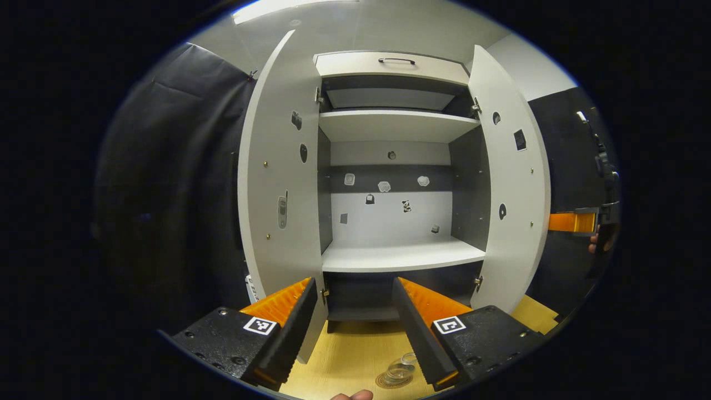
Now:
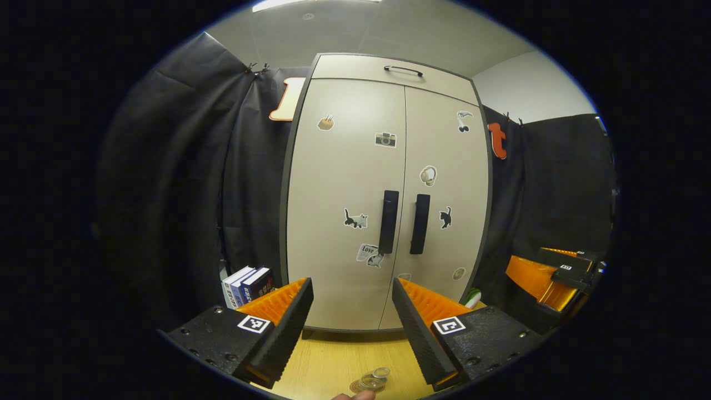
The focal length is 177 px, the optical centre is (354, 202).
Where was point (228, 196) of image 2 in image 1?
hidden
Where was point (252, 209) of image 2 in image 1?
hidden
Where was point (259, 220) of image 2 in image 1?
hidden
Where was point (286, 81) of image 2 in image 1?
hidden
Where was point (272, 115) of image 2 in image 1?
hidden
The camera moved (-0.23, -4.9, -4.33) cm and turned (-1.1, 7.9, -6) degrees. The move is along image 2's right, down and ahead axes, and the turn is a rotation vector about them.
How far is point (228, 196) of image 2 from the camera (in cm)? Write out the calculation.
Match in image 1: hidden, so can't triangulate
Depth by eye ≈ 64.1 cm
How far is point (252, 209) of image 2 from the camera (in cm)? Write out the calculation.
Match in image 1: hidden, so can't triangulate
Depth by eye ≈ 71.2 cm
